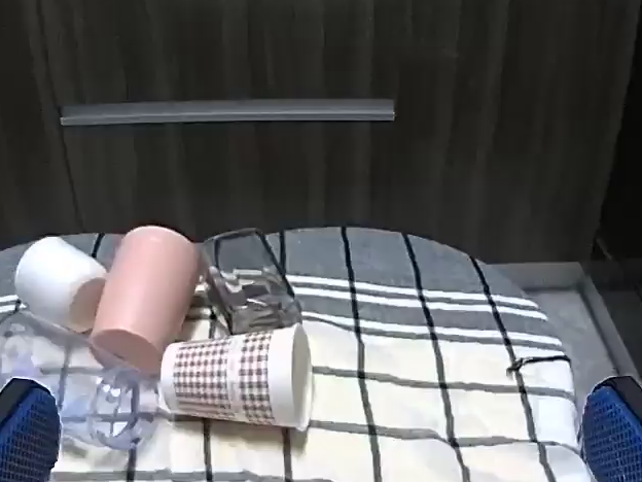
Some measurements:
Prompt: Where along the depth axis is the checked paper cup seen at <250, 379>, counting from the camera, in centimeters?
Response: 39.2 cm

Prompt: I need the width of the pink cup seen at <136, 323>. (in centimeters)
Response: 6.8 cm

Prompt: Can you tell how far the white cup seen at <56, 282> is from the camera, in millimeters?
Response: 475 mm

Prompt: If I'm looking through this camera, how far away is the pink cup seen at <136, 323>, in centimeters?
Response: 43.7 cm

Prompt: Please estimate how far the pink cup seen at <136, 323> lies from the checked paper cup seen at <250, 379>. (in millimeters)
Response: 102 mm

